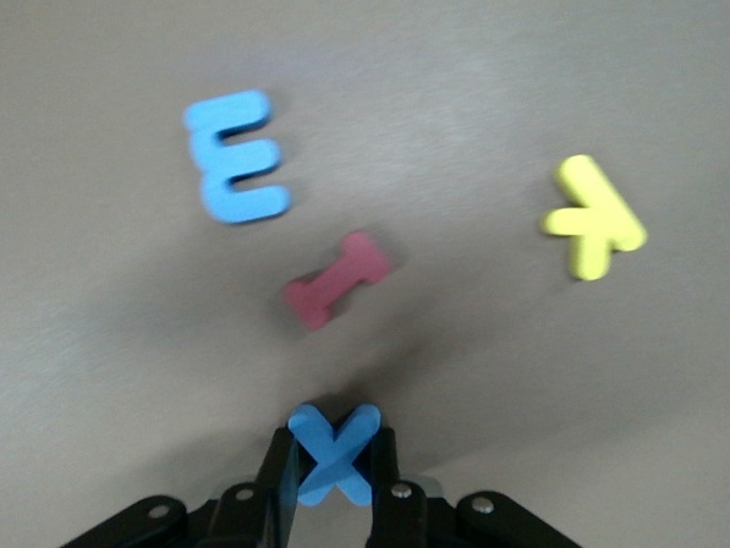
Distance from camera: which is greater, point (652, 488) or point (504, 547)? point (652, 488)
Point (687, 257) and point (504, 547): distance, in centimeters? 10.7
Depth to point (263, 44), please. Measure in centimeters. 14.1
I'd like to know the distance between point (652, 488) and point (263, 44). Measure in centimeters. 18.9
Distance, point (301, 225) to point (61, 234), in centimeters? 7.7
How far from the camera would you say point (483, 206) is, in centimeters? 14.5
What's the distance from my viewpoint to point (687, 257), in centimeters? 14.5
